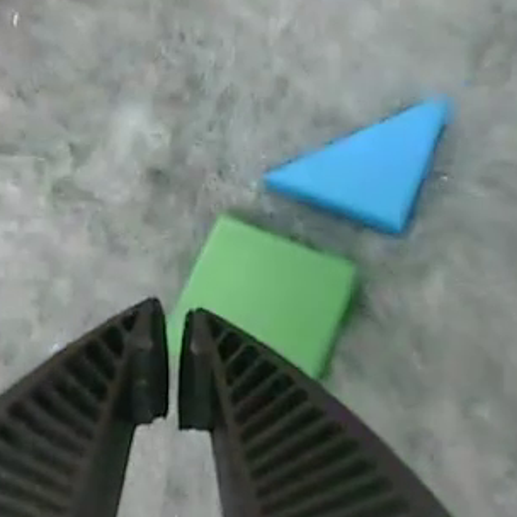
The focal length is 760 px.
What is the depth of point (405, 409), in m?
0.193
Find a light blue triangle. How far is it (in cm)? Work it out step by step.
Location: (363, 165)
Opposite edges: (352, 135), (396, 233)
Size in pixels = √((396 - 352)² + (233 - 135)²) = 107 px
Actual size ≈ 2.5 cm
Distance from the camera = focal length · actual size / size in pixels = 760 · 2.5 / 107 = 17.8 cm
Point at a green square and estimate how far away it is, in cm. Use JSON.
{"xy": [269, 291], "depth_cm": 18.1}
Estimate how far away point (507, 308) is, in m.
0.194
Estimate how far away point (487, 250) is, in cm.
19.3
